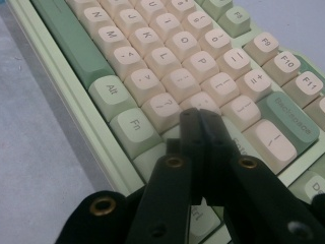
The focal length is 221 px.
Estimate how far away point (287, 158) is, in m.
0.11
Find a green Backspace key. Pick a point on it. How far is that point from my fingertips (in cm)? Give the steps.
Where the fingertips would meet: pixel (196, 138), depth ≈ 11.2 cm
Green Backspace key: pixel (289, 119), depth ≈ 12.1 cm
Ahead = object depth - fingertip depth = 12.1 - 11.2 = 0.9 cm
Right of the fingertips ≈ 5.2 cm
Down from the fingertips ≈ -1.0 cm
Total distance = √(ahead² + right² + down²) = √(0.9² + 5.2² + (-1.0)²) = 5.4 cm
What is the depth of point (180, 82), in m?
0.12
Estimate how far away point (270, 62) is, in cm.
14.0
